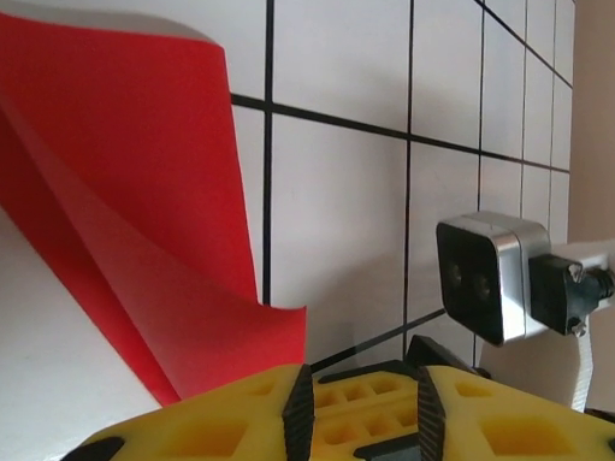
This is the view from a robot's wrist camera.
Please give the horizontal and the vertical move that line up the jaws with the red paper located at [105, 135].
Answer: Needs 6.5 centimetres to the left and 3.7 centimetres up to point at the red paper located at [105, 135].
Find the depth of the red paper located at [105, 135].
Answer: Roughly 11.9 centimetres.
